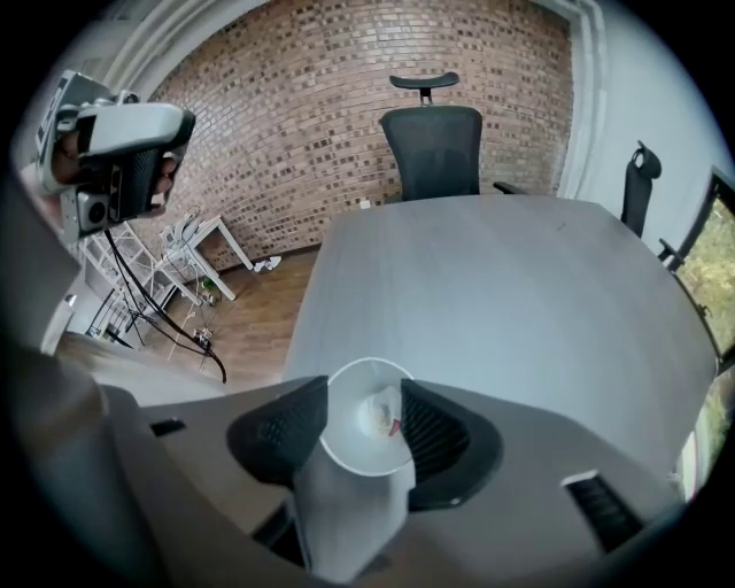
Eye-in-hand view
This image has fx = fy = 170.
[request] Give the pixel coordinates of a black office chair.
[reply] (433, 148)
